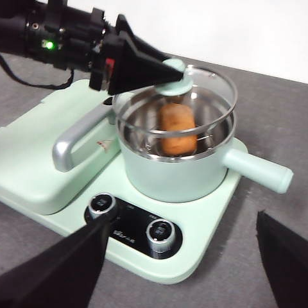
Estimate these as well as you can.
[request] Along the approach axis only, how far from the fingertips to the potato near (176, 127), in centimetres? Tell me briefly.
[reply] Depth-wise, along the approach, the potato near (176, 127) lies in front of the fingers by 25.2cm.
